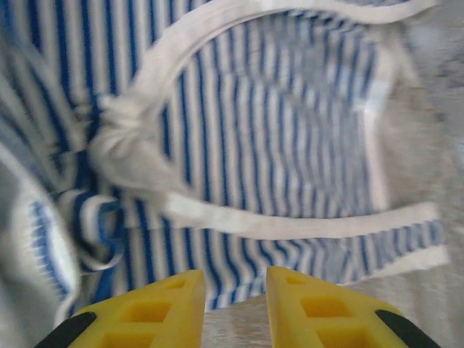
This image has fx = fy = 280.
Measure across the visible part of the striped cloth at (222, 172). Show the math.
Real size ~ 14.6 cm
Opposite edges: (222, 30), (222, 307)
Size in the image = 307 - 30 = 277 px
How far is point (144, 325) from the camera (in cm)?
6.0
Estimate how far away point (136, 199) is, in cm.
13.0
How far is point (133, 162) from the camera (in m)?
0.131
